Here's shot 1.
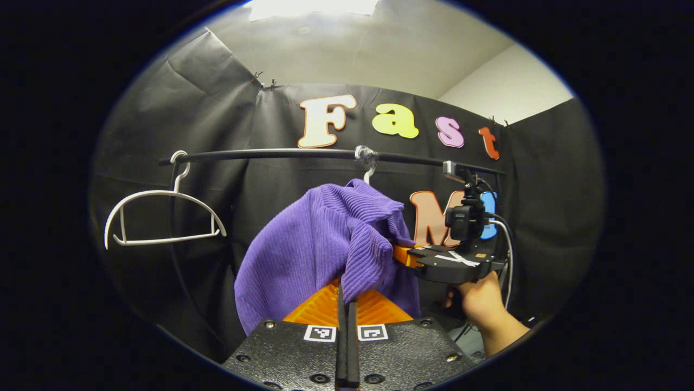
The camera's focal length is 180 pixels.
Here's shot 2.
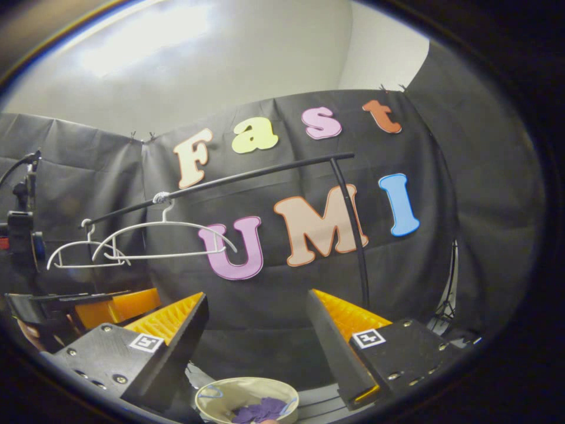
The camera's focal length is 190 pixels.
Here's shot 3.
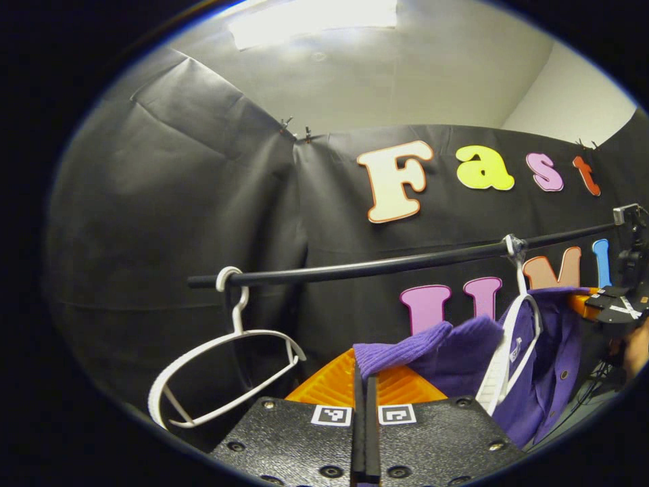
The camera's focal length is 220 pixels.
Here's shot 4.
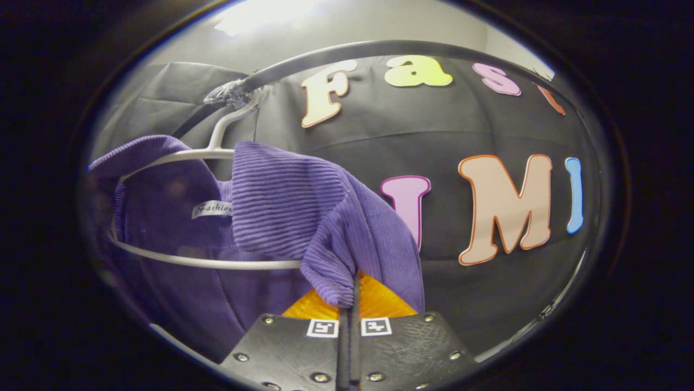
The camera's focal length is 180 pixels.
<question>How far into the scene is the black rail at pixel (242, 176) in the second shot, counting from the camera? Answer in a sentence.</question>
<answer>From where the picture was taken, the black rail at pixel (242, 176) in the second shot is about 445mm away.</answer>
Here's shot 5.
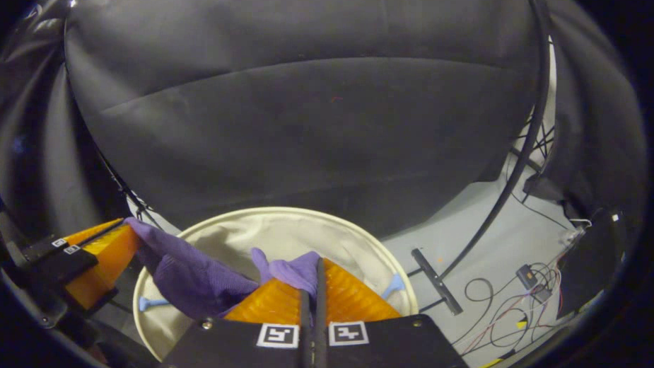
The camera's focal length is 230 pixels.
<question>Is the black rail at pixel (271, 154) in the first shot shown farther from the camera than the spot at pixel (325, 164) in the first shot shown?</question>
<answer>No.</answer>
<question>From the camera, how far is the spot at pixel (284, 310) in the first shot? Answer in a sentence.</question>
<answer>Seen from the camera, the spot at pixel (284, 310) in the first shot lies at a depth of 119mm.</answer>
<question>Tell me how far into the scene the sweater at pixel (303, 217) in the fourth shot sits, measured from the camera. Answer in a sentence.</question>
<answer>The image puts the sweater at pixel (303, 217) in the fourth shot at a depth of 118mm.</answer>
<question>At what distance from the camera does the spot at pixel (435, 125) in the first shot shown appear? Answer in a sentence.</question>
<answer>From the lens, the spot at pixel (435, 125) in the first shot shown is about 809mm away.</answer>
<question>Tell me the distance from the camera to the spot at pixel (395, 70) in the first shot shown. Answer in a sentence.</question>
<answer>The depth at the spot at pixel (395, 70) in the first shot shown is 1514mm.</answer>
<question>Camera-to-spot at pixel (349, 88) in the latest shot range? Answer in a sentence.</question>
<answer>The camera is separated from the spot at pixel (349, 88) in the latest shot by 424mm.</answer>
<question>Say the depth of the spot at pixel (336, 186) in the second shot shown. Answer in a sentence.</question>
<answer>The depth of the spot at pixel (336, 186) in the second shot shown is 752mm.</answer>
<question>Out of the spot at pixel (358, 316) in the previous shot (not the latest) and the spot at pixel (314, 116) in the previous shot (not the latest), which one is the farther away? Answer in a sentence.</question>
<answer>Looking at the spot at pixel (358, 316) in the previous shot (not the latest) and the spot at pixel (314, 116) in the previous shot (not the latest), the one further back is the spot at pixel (314, 116) in the previous shot (not the latest).</answer>
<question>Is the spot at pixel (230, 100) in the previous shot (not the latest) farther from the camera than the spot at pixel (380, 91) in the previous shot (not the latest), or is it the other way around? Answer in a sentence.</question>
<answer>Measured from the camera, the farther of the spot at pixel (230, 100) in the previous shot (not the latest) and the spot at pixel (380, 91) in the previous shot (not the latest) is the spot at pixel (380, 91) in the previous shot (not the latest).</answer>
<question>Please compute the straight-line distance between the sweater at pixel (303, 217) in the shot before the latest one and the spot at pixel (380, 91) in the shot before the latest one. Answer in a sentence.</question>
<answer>The 3D distance between the sweater at pixel (303, 217) in the shot before the latest one and the spot at pixel (380, 91) in the shot before the latest one comes to 553mm.</answer>
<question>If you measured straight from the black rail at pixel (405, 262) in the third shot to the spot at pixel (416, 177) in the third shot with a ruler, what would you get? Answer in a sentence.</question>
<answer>The segment joining the black rail at pixel (405, 262) in the third shot and the spot at pixel (416, 177) in the third shot has a length of 584mm.</answer>
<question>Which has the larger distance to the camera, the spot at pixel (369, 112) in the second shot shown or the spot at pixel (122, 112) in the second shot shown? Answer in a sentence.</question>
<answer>Of the pair the spot at pixel (369, 112) in the second shot shown and the spot at pixel (122, 112) in the second shot shown, the one farther out is the spot at pixel (122, 112) in the second shot shown.</answer>
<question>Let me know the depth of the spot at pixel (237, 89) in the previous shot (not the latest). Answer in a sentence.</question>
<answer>The estimated depth of the spot at pixel (237, 89) in the previous shot (not the latest) from the camera is 102mm.</answer>
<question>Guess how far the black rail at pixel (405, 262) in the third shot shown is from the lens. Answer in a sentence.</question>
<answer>Measured from the camera, the black rail at pixel (405, 262) in the third shot shown is 220mm away.</answer>
